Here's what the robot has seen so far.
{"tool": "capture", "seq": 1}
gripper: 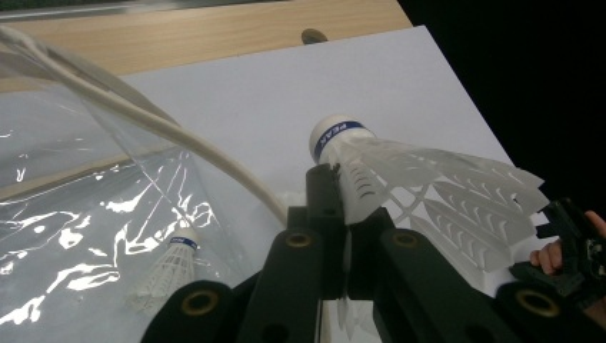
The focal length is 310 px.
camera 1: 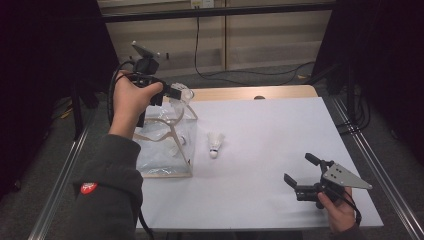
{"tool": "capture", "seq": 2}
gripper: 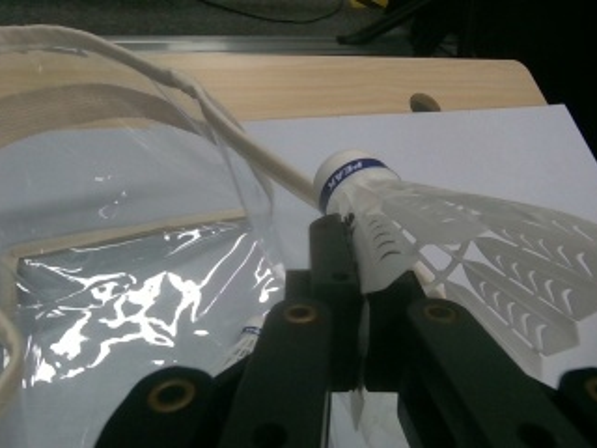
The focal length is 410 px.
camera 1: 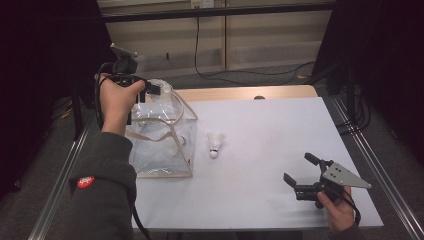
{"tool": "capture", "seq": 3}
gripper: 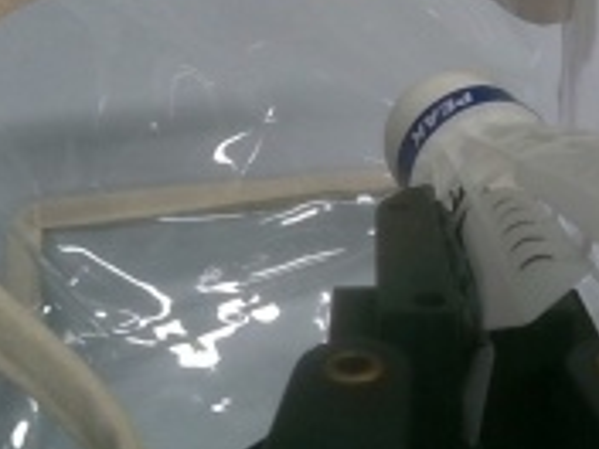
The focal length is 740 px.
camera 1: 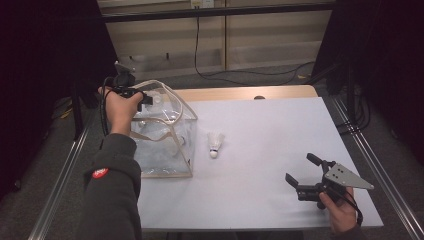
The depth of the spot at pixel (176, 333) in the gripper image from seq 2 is 12.1in.
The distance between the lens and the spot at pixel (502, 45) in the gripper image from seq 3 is 12.8in.
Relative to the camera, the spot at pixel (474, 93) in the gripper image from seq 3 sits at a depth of 6.0in.
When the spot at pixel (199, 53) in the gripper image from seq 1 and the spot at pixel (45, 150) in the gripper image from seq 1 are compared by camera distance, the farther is the spot at pixel (199, 53) in the gripper image from seq 1.
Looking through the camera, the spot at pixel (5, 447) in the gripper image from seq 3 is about 9.6in away.
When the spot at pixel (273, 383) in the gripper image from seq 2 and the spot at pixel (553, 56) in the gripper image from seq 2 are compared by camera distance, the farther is the spot at pixel (553, 56) in the gripper image from seq 2.
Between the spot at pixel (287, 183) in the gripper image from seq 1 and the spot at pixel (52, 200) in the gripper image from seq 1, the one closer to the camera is the spot at pixel (52, 200) in the gripper image from seq 1.
